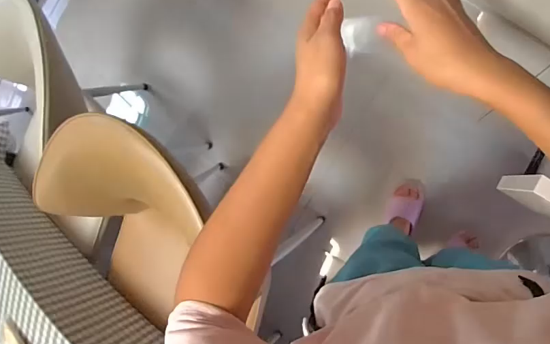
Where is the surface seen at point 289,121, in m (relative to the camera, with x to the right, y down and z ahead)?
(0.012, -0.041, 0.345)

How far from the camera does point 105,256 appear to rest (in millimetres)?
1029

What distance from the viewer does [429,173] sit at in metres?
1.338

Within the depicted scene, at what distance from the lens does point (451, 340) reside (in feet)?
0.970

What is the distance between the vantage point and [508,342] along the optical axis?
0.819ft

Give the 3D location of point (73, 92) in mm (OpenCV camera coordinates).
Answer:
(-456, -148, 833)

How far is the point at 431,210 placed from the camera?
144.5 cm

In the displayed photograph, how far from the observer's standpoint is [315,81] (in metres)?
0.340

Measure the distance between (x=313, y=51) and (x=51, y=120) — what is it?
60.3cm

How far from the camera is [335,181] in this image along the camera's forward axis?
4.744ft

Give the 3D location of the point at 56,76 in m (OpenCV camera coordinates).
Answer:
(-0.455, -0.163, 0.745)

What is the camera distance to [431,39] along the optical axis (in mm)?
310

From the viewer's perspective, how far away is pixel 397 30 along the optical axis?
0.348m
